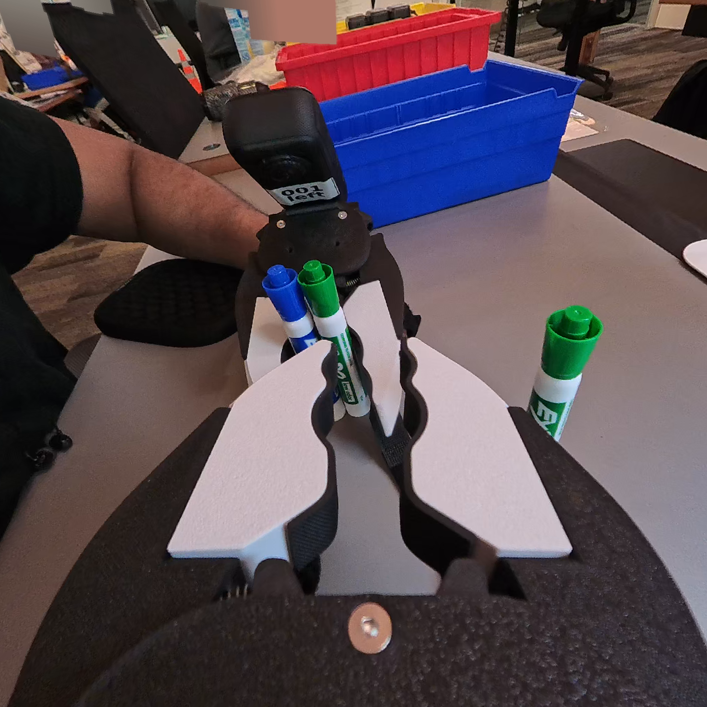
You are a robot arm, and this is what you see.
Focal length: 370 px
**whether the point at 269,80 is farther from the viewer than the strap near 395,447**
yes

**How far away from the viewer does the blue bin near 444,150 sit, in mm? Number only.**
407

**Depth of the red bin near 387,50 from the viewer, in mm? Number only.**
706

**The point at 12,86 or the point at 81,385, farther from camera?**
point at 12,86

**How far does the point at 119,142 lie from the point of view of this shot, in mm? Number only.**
407

